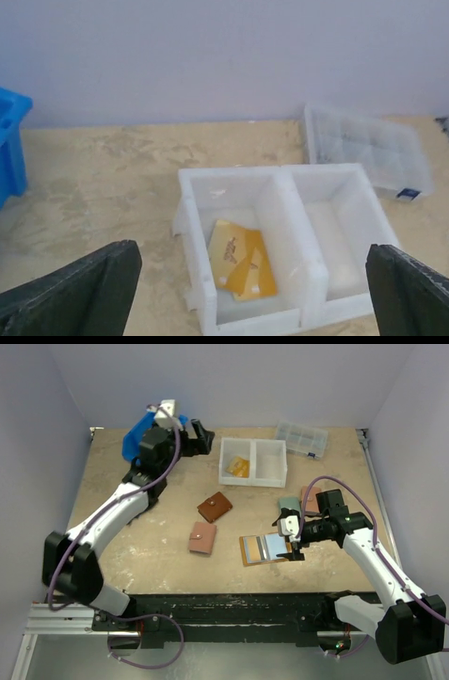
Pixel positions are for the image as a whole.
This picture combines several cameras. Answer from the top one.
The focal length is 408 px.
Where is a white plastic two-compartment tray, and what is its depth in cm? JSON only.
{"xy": [279, 171], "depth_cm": 47.9}
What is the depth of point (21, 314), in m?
0.080
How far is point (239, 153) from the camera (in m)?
0.576
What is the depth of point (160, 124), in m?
0.558
